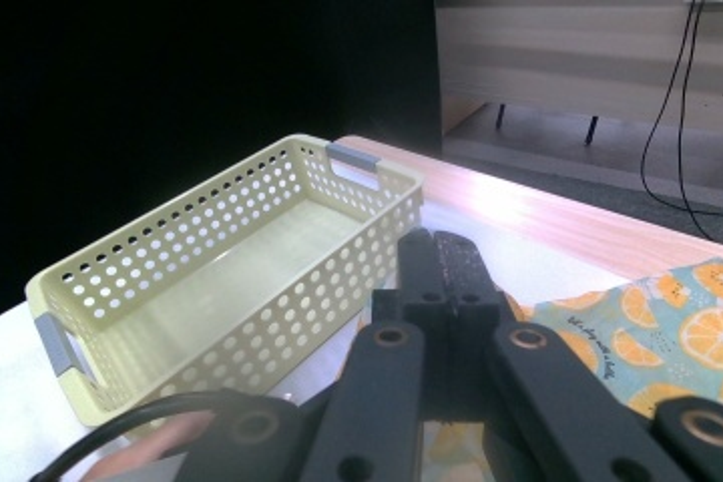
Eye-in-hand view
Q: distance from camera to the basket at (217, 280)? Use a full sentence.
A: Along the camera's viewing axis, the basket at (217, 280) is 45.2 cm out.
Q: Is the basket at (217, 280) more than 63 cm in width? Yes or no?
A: No
